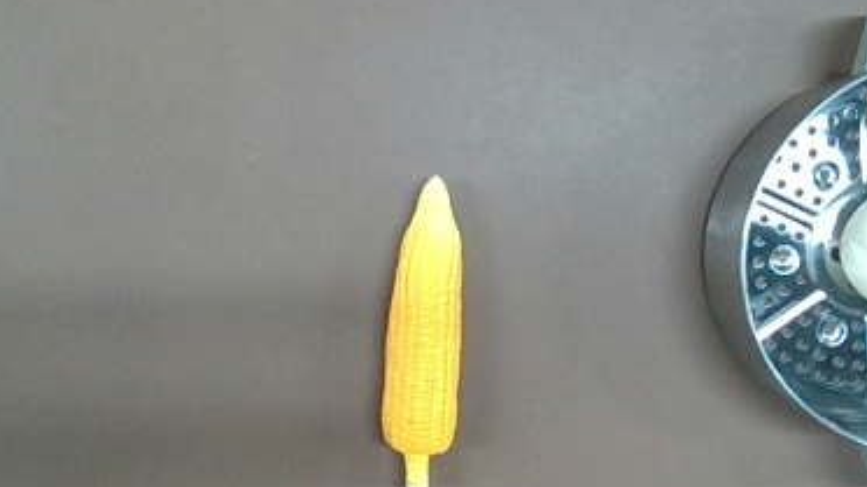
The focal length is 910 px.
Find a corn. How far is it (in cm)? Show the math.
Position in the image: (420, 369)
Edges: (388, 334), (460, 338)
Span in the image = √((460 − 388)² + (338 − 334)²) = 72 px
Physical span ≈ 4.7 cm
Distance = focal length × physical span / span in the image = 910 × 4.7 / 72 = 59.4 cm
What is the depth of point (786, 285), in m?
0.61
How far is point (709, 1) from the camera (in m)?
0.59
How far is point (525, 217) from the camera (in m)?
0.61
